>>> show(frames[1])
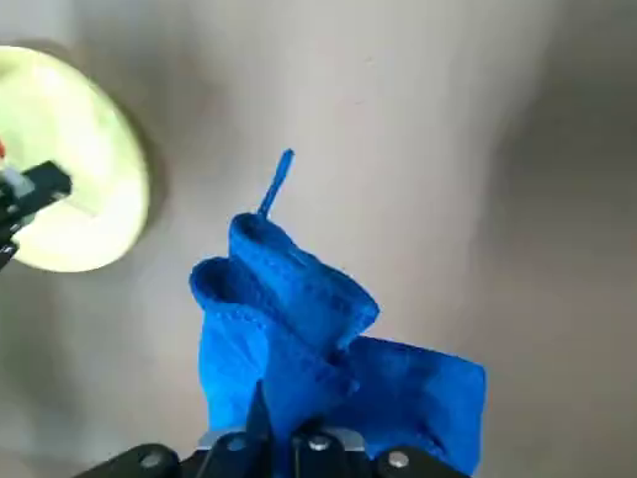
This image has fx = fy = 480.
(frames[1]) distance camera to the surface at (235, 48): 0.327 m.
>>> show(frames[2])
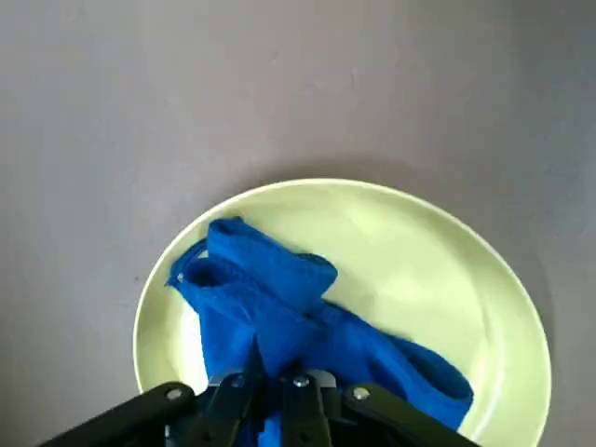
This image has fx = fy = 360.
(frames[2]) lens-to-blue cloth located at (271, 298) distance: 0.135 m.
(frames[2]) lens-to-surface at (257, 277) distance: 0.139 m.
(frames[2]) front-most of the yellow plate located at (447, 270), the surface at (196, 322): The yellow plate located at (447, 270).
